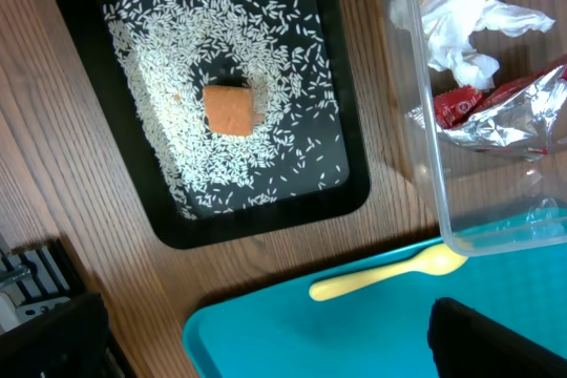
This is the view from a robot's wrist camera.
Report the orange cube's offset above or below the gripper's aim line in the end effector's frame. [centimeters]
up by 1.8 centimeters
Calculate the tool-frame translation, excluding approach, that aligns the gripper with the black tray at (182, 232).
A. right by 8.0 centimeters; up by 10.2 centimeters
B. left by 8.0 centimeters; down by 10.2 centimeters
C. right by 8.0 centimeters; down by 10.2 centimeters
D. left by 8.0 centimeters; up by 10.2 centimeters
B
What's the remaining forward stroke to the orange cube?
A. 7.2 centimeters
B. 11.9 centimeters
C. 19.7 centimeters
C
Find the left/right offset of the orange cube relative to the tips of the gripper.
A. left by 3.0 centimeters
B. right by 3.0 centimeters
A
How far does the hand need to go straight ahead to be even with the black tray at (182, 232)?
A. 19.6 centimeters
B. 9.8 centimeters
A
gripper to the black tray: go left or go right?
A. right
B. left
B
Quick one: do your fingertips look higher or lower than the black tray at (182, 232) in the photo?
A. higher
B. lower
B
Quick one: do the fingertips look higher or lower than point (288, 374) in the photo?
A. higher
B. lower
A
